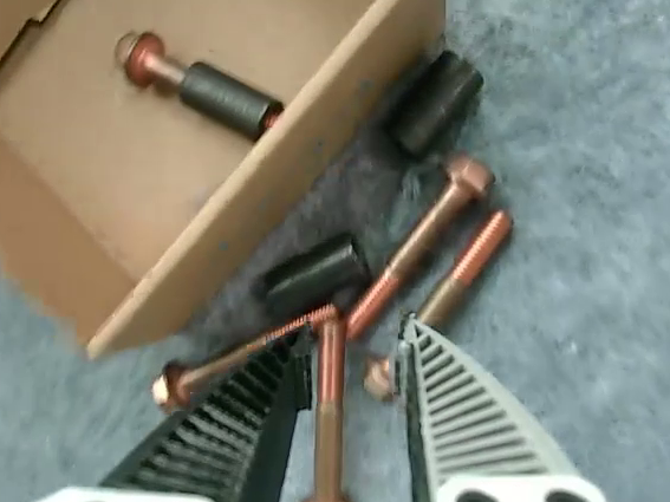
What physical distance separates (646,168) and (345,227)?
0.337ft

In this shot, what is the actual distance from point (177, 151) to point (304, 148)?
0.067 meters

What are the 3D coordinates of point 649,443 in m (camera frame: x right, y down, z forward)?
(0.103, 0.063, 0.173)

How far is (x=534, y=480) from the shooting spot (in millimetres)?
77

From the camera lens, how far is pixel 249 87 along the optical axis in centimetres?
19.3

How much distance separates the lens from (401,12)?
15.3 centimetres

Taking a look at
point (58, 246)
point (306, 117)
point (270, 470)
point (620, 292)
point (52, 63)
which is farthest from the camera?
point (52, 63)

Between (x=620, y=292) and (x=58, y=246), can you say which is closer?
(x=620, y=292)

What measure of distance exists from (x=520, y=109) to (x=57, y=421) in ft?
0.720

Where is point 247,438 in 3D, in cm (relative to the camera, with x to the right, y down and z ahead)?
(-1.5, 3.3, 9.4)

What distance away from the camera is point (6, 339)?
23.0 cm

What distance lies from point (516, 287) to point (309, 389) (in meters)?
0.094

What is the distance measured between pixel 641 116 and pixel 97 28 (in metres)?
0.209

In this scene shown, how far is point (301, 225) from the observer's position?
20.2 cm

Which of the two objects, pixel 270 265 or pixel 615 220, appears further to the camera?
pixel 270 265

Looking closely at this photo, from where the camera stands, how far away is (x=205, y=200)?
0.209 meters

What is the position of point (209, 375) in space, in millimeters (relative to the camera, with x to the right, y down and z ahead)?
(-47, 46, 198)

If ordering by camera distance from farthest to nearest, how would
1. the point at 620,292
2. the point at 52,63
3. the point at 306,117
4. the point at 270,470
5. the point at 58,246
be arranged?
the point at 52,63 → the point at 58,246 → the point at 620,292 → the point at 306,117 → the point at 270,470

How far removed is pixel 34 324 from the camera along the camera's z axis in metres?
0.227

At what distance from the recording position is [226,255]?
0.612 ft

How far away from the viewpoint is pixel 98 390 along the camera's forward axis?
0.219 m

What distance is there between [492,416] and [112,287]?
0.157m
